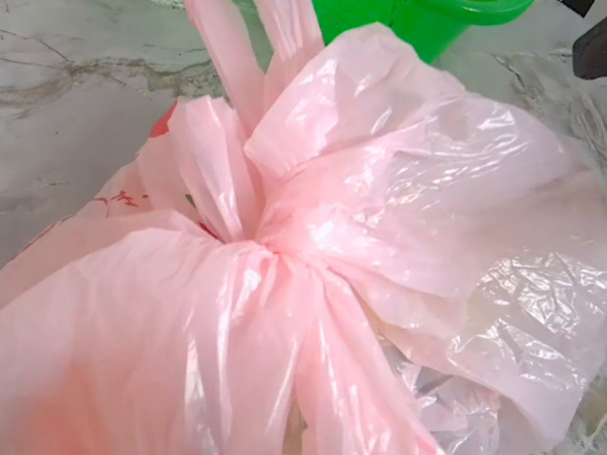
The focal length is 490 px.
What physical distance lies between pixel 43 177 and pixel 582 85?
483 millimetres

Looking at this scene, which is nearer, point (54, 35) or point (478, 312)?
point (478, 312)

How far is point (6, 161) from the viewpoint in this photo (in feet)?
0.90

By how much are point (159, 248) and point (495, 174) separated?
0.11 metres

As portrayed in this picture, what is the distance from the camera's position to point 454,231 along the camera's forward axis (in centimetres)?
17.2

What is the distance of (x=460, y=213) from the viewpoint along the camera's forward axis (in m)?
0.17

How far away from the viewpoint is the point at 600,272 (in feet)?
0.62

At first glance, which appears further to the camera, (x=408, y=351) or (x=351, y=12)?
(x=351, y=12)

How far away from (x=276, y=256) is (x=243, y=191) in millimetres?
27

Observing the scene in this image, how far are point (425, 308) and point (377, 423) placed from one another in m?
0.05

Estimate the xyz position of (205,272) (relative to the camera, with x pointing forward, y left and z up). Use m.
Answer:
(0.132, 0.027, -0.012)

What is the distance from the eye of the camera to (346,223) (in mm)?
150

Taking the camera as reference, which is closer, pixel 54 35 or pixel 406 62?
pixel 406 62

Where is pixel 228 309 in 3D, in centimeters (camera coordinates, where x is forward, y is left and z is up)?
(12.8, 2.0, -2.0)

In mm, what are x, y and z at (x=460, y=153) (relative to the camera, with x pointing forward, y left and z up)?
(170, -47, 22)

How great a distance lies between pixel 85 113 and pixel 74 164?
1.59 inches

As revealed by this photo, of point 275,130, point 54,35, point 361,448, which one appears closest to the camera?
point 361,448

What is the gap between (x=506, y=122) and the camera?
179 mm

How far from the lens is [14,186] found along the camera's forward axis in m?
0.27

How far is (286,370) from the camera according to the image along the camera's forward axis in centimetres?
12.5

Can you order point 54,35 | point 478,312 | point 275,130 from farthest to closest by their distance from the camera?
point 54,35
point 478,312
point 275,130

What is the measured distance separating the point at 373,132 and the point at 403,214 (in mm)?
26

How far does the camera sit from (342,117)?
0.16 metres
